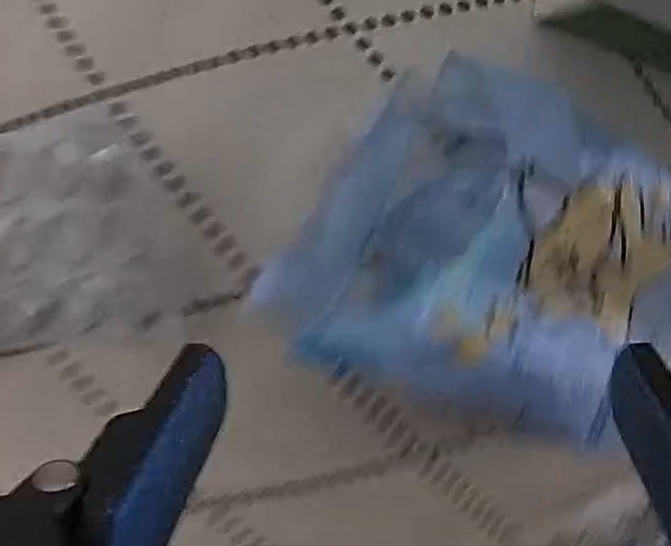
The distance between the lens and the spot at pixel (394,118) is 127 mm.
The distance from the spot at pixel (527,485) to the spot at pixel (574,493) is 15 mm.
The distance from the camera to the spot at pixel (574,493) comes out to 152 mm.
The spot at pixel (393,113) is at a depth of 127 mm.
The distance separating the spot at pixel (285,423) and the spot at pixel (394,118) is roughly 74 mm.
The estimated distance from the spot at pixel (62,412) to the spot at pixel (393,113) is 107 mm.
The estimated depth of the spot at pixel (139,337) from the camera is 136 mm.
